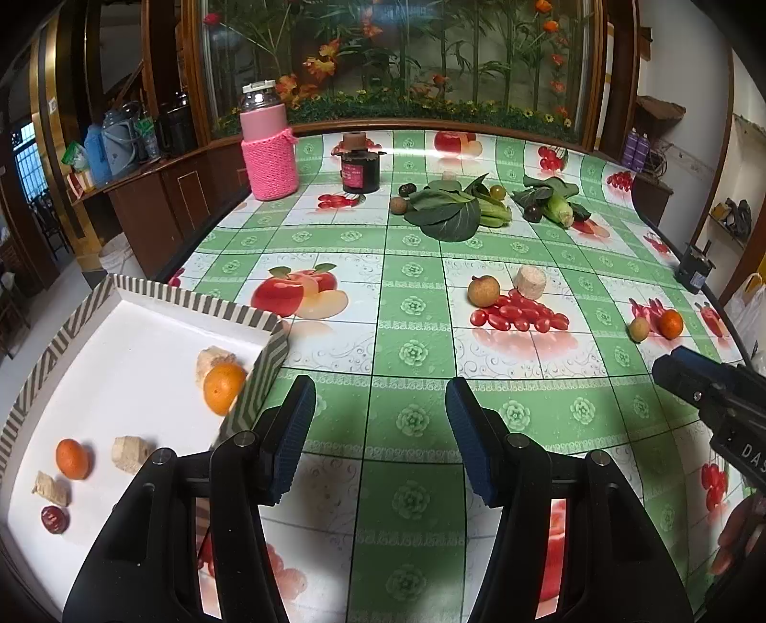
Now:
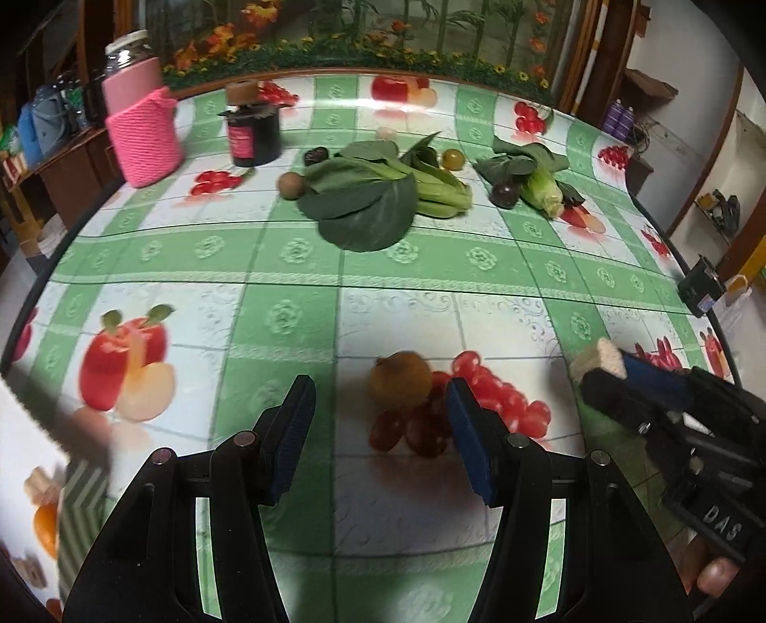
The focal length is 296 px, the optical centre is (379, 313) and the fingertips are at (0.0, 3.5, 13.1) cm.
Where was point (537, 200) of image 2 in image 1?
[555, 215]
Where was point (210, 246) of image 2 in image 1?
[352, 235]
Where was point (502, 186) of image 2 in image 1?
[531, 207]
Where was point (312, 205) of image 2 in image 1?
[415, 217]
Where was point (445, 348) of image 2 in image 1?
[504, 285]
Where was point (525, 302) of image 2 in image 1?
[547, 269]
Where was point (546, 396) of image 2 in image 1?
[565, 312]
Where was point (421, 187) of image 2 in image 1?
[481, 207]
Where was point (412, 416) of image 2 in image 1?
[491, 312]
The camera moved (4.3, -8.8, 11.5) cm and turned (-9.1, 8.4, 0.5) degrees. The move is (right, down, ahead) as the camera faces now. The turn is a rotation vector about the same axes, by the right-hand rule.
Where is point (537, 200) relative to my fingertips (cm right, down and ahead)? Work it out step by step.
Match in image 1: (555, 215)
Lens distortion: too large to triangulate
Depth by eye ~ 24.3 cm
Right of the camera ~ 15.4 cm
Down from the camera ~ -11.0 cm
From the fingertips = (right, down, depth) - fingertips = (15.4, -11.0, 24.3) - (0.0, 3.5, 13.1) = (15.4, -14.5, 11.2) cm
Is that point where the fingertips would close? no
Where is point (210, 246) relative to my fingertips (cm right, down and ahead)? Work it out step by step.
Match in image 1: (352, 235)
Lens distortion: too large to triangulate
Depth by eye ~ 18.3 cm
Right of the camera ~ -12.1 cm
Down from the camera ~ -4.8 cm
From the fingertips = (right, down, depth) - fingertips = (-12.1, -4.8, 18.3) - (0.0, 3.5, 13.1) = (-12.1, -8.3, 5.2) cm
Is that point where the fingertips would close? no
